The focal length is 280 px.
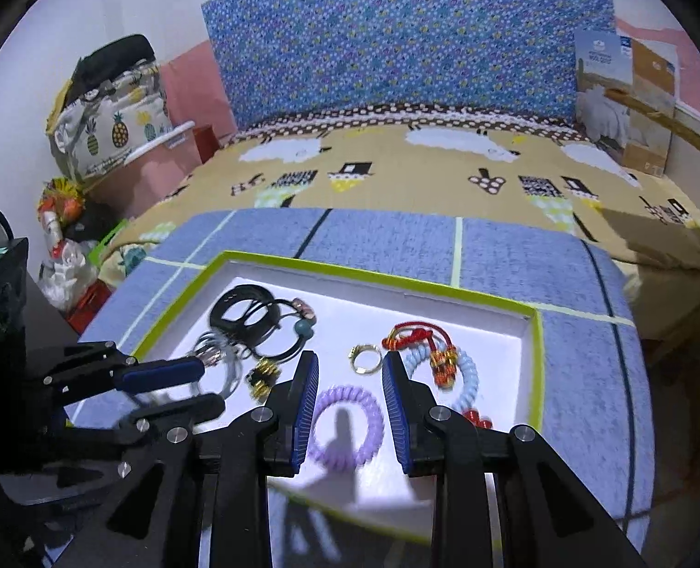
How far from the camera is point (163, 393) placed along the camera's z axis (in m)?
0.183

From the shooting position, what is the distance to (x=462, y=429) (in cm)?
6.8

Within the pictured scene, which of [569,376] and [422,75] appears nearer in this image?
[569,376]

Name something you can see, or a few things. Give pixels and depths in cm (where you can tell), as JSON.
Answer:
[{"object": "bed", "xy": [396, 164], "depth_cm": 61.8}, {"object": "cardboard box", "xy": [602, 66]}, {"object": "green-rimmed white tray", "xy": [537, 362], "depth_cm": 13.7}, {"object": "blue grid-lined mat", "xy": [387, 237], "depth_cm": 28.4}]

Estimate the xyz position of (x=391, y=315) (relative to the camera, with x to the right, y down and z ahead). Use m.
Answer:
(0.031, 0.024, 0.215)

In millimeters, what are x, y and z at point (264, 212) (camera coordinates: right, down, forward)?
(-118, -99, 373)

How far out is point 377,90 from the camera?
3.372 ft

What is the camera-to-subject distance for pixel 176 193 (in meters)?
0.731

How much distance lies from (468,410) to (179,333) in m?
0.241

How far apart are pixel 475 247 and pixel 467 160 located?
467 millimetres

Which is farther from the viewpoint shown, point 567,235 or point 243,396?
point 567,235

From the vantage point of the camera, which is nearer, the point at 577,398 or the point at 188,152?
the point at 577,398

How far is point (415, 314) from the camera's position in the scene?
20.9 cm

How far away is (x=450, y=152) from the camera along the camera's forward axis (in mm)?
649

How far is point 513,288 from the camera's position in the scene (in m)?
0.213

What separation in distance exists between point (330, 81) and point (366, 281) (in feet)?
4.013

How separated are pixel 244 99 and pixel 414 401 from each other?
60.48 inches

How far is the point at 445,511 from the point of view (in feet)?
0.140
